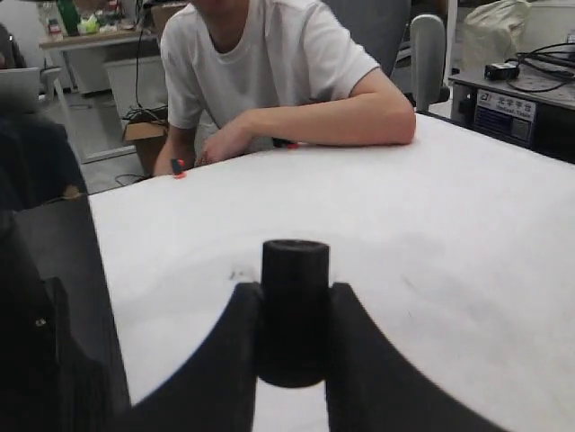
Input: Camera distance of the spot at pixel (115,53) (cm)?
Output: The depth is 260.1 cm.
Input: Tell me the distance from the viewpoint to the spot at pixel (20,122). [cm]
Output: 159.6 cm.
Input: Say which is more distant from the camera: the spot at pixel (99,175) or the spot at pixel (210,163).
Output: The spot at pixel (99,175) sits farther back.
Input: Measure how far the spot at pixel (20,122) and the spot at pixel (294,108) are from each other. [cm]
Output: Roughly 133.4 cm in a straight line.
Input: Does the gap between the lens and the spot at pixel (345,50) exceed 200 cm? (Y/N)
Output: N
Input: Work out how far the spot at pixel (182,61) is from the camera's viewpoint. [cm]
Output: Somewhere near 82.4 cm.
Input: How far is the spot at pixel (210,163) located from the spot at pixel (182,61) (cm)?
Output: roughly 22.3 cm
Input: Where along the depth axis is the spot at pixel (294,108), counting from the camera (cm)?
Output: The depth is 71.3 cm.
